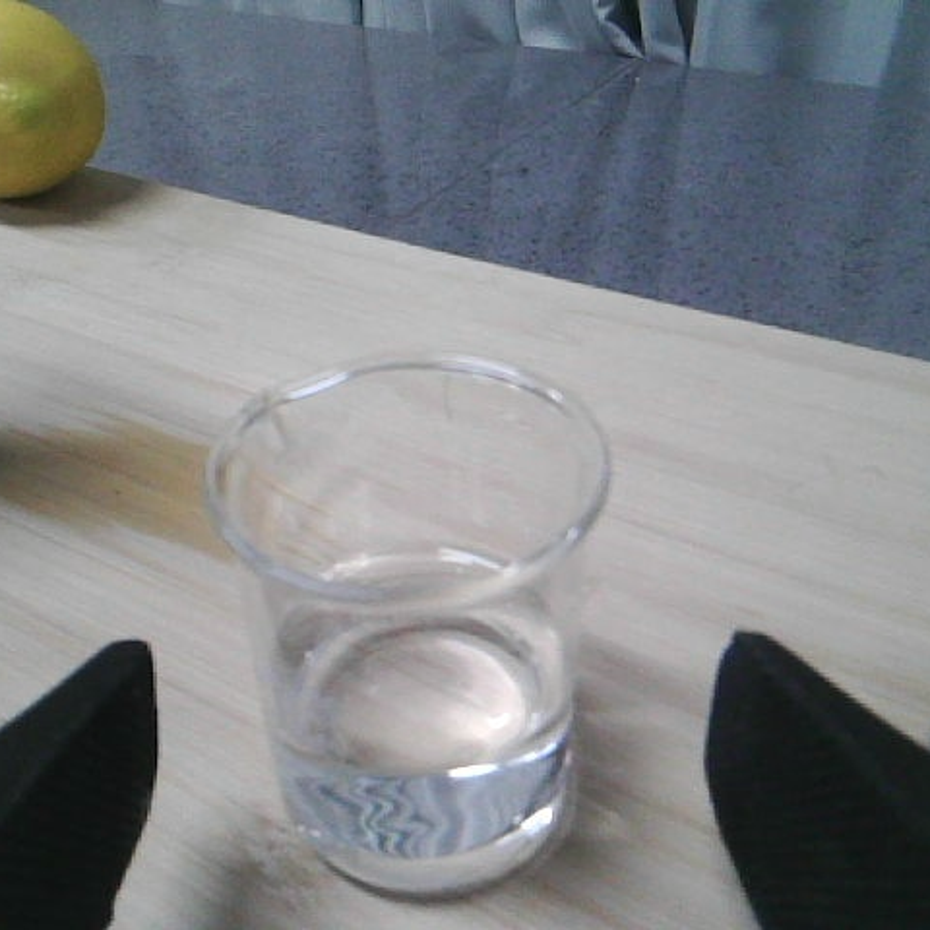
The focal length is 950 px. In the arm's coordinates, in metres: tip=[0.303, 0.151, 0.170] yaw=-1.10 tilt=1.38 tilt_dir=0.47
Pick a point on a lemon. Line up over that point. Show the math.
Lemon: pixel (0, 97)
Spot straight below the gripper: (461, 814)
Offset right in the picture ≈ -0.136 m
Offset up in the picture ≈ 0.234 m
Picture right, in the arm's axes = (cos(yaw), sin(yaw)) = (cos(-1.10), sin(-1.10)) = (0.454, -0.891)
Picture up, in the arm's axes = (-sin(yaw), cos(yaw)) = (0.891, 0.454)
Move = offset right × picture right + offset up × picture up = -0.136 × (0.454, -0.891) + 0.234 × (0.891, 0.454) = (0.147, 0.227) m
New position = tip + move = (0.303, 0.151) + (0.147, 0.227) = (0.450, 0.378) m
Length of the move = √(0.147² + 0.227²) = 0.270 m
Lined up to begin with (within 0.02 m)? 0.270 ≥ 0.02, so no
